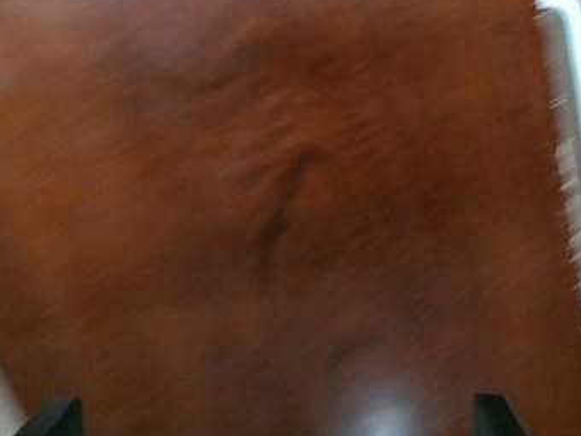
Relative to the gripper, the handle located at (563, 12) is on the right.
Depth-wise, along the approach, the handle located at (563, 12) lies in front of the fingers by 0.306 meters.
